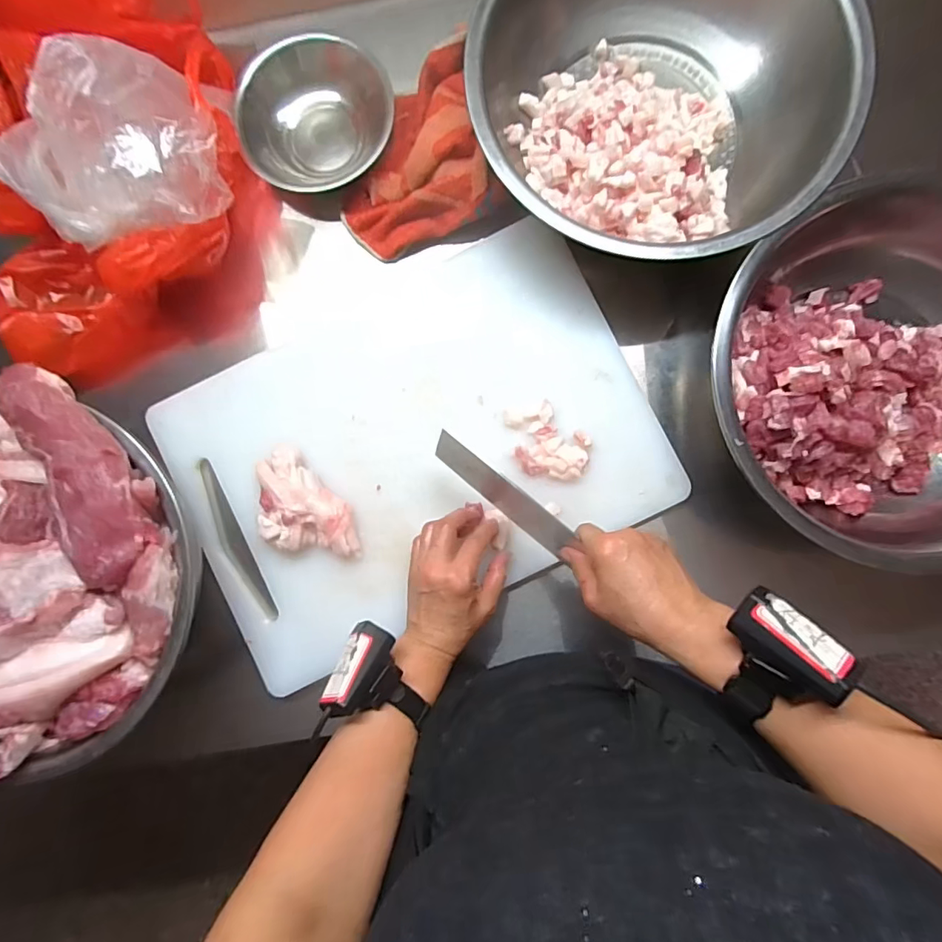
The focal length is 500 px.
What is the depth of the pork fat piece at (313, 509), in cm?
50.6
